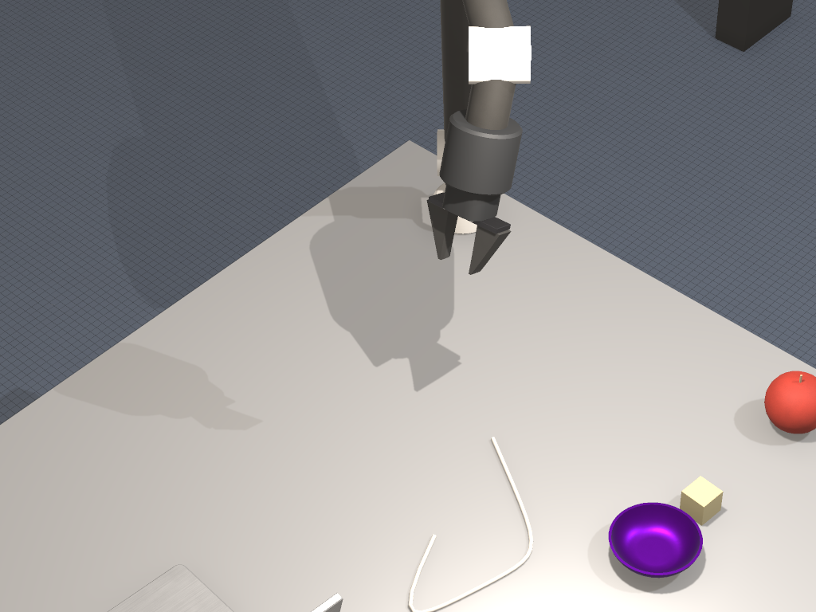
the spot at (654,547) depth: 2.00 meters
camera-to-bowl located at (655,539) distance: 2.01 meters
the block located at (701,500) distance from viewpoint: 2.01 meters
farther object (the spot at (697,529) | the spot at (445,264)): the spot at (445,264)
